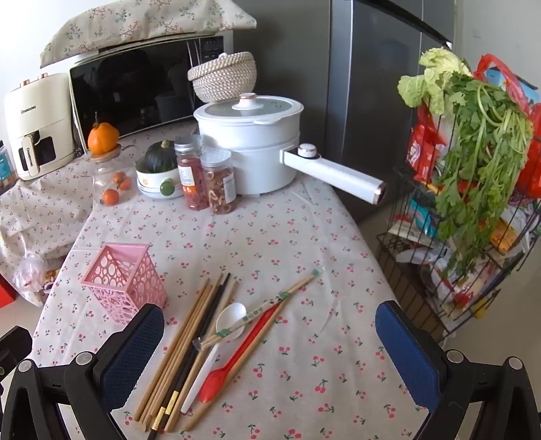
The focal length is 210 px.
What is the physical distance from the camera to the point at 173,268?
0.39 m

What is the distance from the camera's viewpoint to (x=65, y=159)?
1.782 feet

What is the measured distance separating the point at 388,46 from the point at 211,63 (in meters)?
0.52

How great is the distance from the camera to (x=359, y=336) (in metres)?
0.29

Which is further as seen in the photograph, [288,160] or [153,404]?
[288,160]

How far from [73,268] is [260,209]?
40.5 cm

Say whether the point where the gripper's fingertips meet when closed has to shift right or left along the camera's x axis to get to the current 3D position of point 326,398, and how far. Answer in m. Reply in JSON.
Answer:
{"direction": "right", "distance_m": 0.059}

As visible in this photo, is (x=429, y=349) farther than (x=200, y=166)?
No

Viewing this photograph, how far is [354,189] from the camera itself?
1.330 feet

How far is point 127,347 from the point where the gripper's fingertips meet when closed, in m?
0.08

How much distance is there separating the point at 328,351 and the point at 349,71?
0.60 metres

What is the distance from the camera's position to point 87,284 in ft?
0.77

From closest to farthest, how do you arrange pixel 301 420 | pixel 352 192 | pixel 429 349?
pixel 429 349, pixel 301 420, pixel 352 192

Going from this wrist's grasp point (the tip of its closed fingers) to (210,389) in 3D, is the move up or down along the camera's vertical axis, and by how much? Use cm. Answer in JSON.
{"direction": "down", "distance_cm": 14.3}

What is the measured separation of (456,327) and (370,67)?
66.8cm

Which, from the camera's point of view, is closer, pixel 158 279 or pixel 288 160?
pixel 158 279

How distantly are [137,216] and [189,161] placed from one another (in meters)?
0.18

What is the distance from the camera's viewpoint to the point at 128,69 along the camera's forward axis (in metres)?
0.48

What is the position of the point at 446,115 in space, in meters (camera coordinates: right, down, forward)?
(0.260, -0.168, 0.280)

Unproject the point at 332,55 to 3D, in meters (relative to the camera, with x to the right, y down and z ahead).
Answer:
(0.159, -0.450, 0.529)

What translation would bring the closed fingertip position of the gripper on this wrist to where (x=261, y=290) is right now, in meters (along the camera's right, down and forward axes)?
(-0.016, 0.055, 0.230)

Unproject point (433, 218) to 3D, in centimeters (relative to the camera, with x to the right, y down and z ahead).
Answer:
(30.0, -1.7, 39.5)

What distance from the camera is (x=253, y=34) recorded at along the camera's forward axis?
72.3 cm

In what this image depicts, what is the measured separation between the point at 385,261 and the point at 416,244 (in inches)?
4.23

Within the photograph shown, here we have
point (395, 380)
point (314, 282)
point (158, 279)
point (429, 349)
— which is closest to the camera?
point (429, 349)

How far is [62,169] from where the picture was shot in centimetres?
53.5

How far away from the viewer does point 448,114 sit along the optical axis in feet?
0.91
